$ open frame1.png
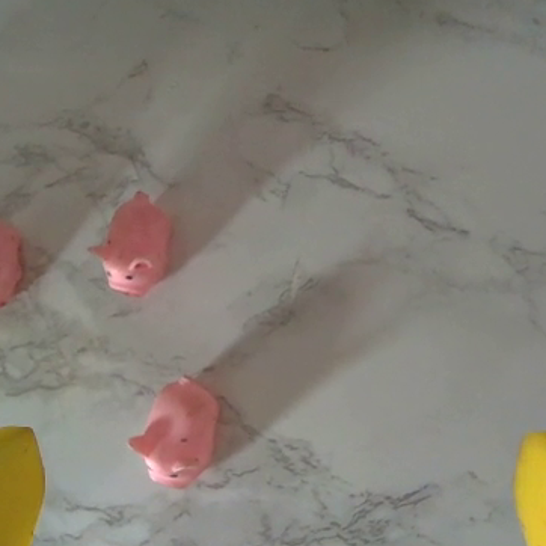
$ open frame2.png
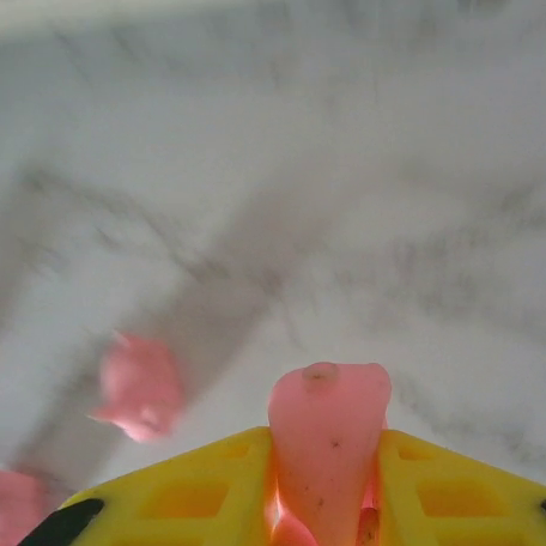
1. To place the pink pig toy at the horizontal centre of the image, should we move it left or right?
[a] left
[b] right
b
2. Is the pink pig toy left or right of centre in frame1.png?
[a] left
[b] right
a
